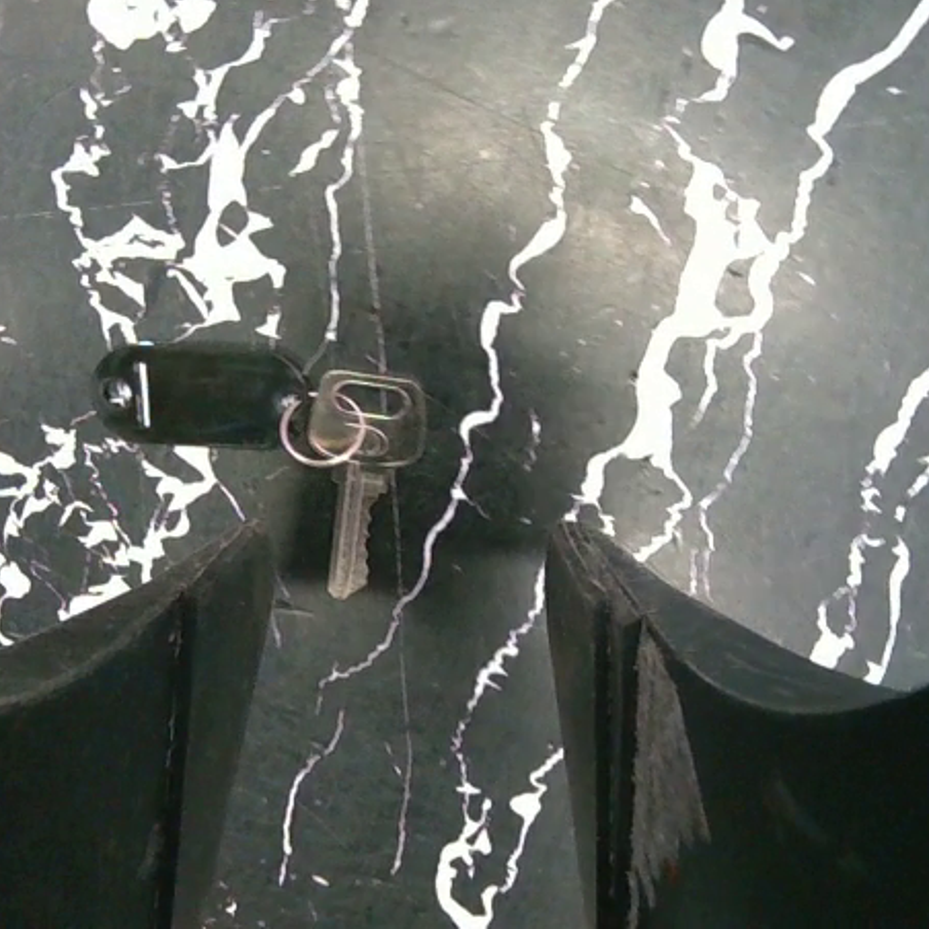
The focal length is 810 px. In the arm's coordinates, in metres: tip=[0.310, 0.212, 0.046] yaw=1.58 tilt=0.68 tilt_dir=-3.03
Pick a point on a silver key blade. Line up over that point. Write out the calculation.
Silver key blade: pixel (360, 481)
Going straight down, the gripper lands at: (423, 489)
Offset right in the image ≈ -0.014 m
Offset up in the image ≈ 0.002 m
Image right, in the arm's axes = (cos(yaw), sin(yaw)) = (cos(1.58), sin(1.58)) = (-0.009, 1.000)
Image up, in the arm's axes = (-sin(yaw), cos(yaw)) = (-1.000, -0.009)
Move = offset right × image right + offset up × image up = -0.014 × (-0.009, 1.000) + 0.002 × (-1.000, -0.009) = (-0.002, -0.014) m
New position = tip + move = (0.310, 0.212) + (-0.002, -0.014) = (0.308, 0.198) m
Distance to move = √((-0.002)² + (-0.014)²) = 0.014 m
Lined up before moving (within 0.02 m)? 0.014 < 0.02, so yes
